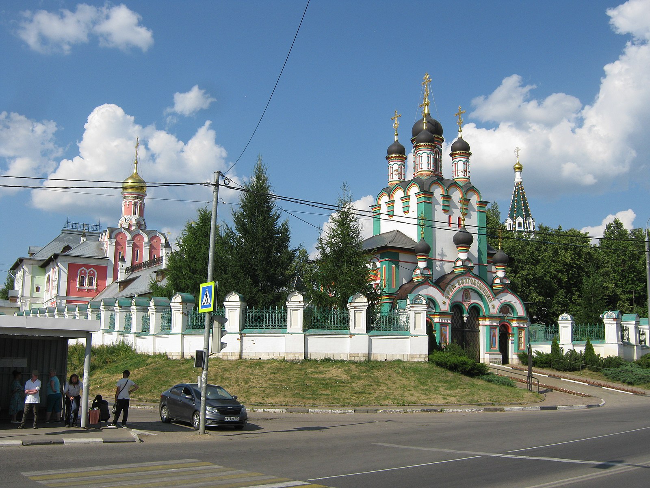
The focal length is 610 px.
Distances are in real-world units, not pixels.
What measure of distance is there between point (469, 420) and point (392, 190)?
79.9 feet

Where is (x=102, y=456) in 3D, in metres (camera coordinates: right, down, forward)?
(-3.97, 3.78, 10.93)

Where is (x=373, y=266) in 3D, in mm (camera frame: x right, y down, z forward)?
(2713, 1271, 34500)

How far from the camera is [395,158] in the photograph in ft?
140

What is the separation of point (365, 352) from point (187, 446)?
1375 centimetres

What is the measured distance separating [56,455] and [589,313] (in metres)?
37.7

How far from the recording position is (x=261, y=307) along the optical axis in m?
29.2

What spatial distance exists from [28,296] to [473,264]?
5033 centimetres

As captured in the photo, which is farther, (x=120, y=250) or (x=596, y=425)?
(x=120, y=250)

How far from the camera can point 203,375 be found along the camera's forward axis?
1449 centimetres

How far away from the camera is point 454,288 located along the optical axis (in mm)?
34594

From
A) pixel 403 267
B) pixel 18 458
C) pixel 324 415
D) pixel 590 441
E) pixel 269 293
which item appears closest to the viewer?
pixel 18 458

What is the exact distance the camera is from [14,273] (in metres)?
76.2

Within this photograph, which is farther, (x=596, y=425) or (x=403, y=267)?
(x=403, y=267)

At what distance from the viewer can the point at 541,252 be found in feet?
169

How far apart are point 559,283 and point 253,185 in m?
32.2

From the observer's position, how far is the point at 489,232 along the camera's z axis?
53156 millimetres

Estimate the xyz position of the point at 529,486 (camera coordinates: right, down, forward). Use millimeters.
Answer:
(2752, 3259, 8219)

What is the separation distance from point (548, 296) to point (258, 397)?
3717 cm

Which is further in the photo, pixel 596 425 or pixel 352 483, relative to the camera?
pixel 596 425

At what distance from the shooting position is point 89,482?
8.59 meters

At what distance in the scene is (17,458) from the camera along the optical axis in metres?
10.4

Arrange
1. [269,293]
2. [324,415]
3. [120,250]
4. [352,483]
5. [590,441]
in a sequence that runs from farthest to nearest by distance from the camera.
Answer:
1. [120,250]
2. [269,293]
3. [324,415]
4. [590,441]
5. [352,483]
